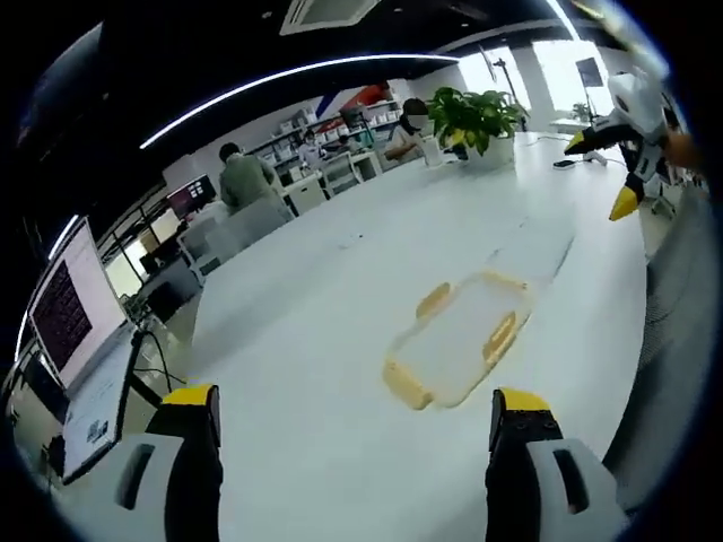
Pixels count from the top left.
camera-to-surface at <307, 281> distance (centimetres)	50
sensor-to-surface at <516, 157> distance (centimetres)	74
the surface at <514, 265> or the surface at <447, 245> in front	surface at <514, 265>
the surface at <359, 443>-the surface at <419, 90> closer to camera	surface at <359, 443>
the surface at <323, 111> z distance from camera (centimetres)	474
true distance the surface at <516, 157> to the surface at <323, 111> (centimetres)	558
